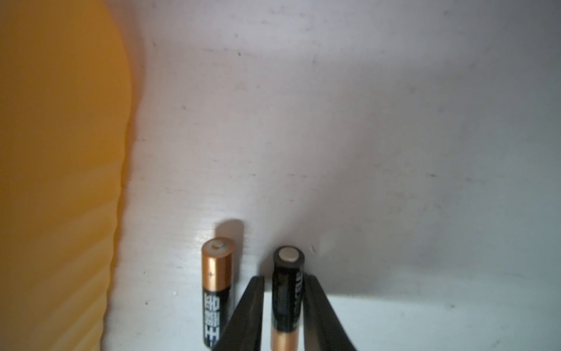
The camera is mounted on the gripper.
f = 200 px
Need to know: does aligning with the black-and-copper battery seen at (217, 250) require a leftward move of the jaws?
Yes

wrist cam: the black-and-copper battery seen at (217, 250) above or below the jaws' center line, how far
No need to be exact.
1 inch up

